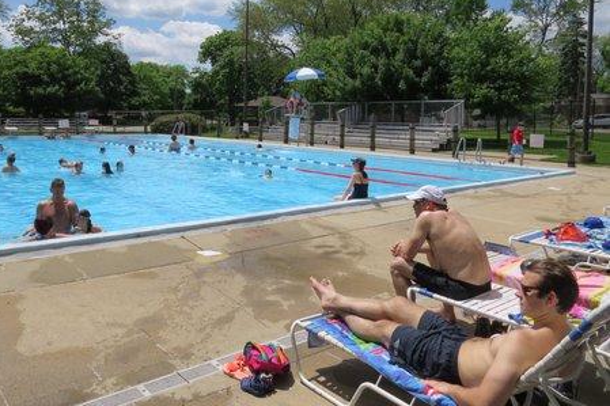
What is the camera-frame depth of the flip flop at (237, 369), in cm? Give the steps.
Opposite edges: (222, 371), (244, 359)
True size across the line of sight ~ 18.3 cm
Apparent size = sqrt((244 - 222)**2 + (371 - 359)**2) = 25 px
Focal length ~ 540 px
Depth = focal length * true size / apparent size = 540 * 18.3 / 25 = 395.3 cm
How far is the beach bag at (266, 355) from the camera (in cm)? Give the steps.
Opposite edges: (242, 355), (289, 361)
True size across the line of sight ~ 33.9 cm
Apparent size = sqrt((289 - 242)**2 + (361 - 355)**2) = 47 px
Depth = focal length * true size / apparent size = 540 * 33.9 / 47 = 389.5 cm
